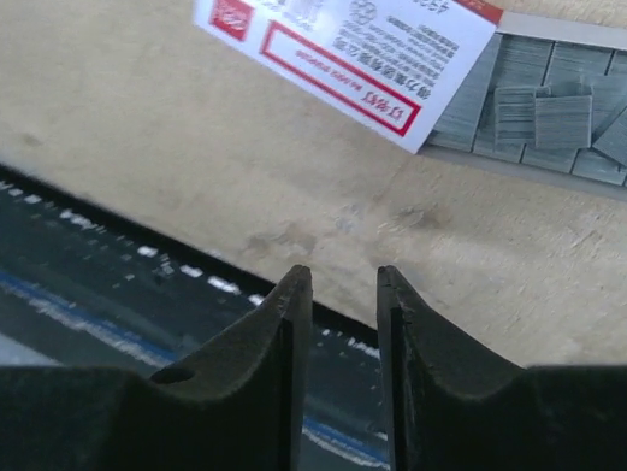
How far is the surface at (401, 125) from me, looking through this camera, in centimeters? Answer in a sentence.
As far as I can tell, the surface at (401, 125) is 13.1 cm from the camera.
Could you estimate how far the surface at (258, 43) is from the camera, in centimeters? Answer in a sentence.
The surface at (258, 43) lies at roughly 13.3 cm from the camera.
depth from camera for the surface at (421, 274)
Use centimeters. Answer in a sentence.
The image puts the surface at (421, 274) at a depth of 17.4 cm.
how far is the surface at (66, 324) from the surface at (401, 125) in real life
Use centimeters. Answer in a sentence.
A straight line from the surface at (401, 125) to the surface at (66, 324) would be 21.2 cm long.
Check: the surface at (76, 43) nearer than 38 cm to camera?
yes
